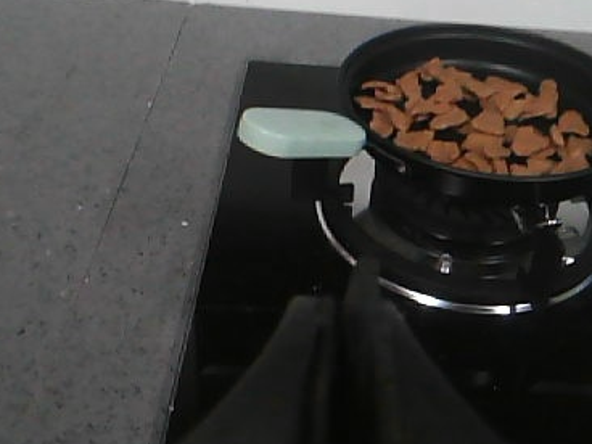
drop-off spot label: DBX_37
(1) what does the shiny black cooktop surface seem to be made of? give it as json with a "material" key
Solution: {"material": "glass"}
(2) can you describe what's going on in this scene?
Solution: a black pan with a pale green handle sits on a gas burner, holding lots of small brown pieces. the stove has a glossy black top and is set in a speckled grey counter. dark, blurry gripper fingers poke in from the bottom of the view.
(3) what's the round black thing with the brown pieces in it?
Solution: it's a frying pan.
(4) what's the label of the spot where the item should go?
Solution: the drop-off spot label is DBX_37.
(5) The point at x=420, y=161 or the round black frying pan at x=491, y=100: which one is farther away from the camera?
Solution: the round black frying pan at x=491, y=100
